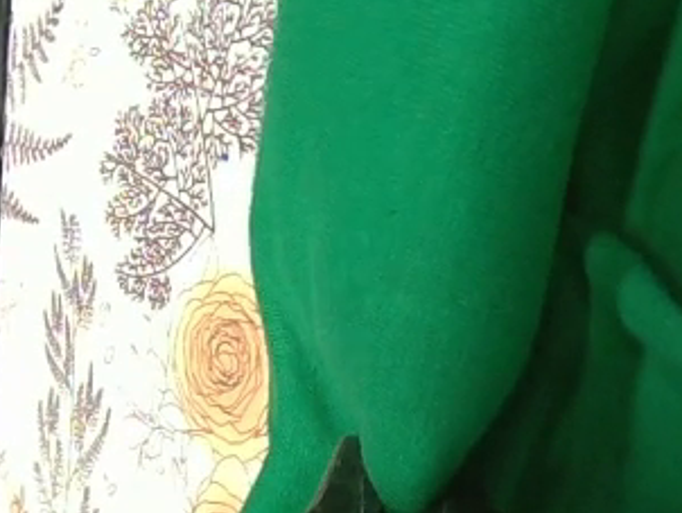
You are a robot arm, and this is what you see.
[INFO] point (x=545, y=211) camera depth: 4 in.
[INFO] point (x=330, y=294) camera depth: 5 in.
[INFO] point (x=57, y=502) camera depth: 10 in.
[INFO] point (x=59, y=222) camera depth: 10 in.
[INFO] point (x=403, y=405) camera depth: 4 in.
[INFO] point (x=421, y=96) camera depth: 4 in.
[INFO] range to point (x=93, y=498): 9 in.
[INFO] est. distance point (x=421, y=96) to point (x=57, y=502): 7 in.
